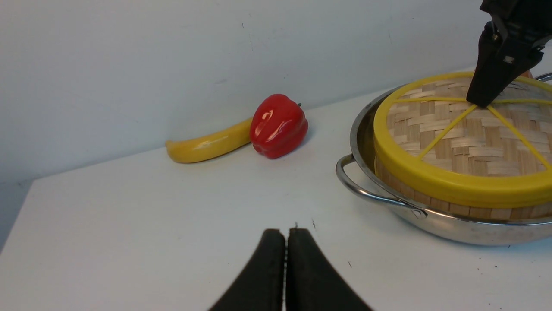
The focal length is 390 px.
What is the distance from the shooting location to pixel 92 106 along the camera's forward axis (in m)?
0.594

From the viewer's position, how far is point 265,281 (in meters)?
0.084

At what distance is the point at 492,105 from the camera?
419mm

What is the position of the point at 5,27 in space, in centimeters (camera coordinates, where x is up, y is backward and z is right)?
(17.1, -50.1, -35.1)

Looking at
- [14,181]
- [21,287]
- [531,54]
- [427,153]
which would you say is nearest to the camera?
[531,54]

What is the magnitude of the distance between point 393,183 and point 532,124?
14.6 centimetres

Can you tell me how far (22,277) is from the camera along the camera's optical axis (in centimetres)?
47.0

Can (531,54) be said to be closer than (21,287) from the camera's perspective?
Yes

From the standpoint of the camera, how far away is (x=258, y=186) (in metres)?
0.538

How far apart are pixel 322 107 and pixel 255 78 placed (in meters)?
0.131

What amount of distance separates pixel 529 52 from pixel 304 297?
0.358 m

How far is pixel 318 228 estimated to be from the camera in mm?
459

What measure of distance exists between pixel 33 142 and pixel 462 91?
2.011ft

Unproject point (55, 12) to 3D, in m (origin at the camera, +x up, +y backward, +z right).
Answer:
(0.191, -0.505, -0.288)

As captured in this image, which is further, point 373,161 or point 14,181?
point 14,181

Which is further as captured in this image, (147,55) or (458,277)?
(147,55)

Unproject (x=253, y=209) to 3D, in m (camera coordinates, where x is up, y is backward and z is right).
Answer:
(-0.063, -0.503, -0.032)

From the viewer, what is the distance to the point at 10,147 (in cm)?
60.2

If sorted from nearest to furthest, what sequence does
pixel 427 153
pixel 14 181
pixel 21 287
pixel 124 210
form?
1. pixel 427 153
2. pixel 21 287
3. pixel 124 210
4. pixel 14 181

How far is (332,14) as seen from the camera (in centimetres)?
60.3

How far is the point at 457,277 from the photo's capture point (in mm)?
383

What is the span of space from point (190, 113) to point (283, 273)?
0.577 meters

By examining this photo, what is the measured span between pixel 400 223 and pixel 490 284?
106 mm
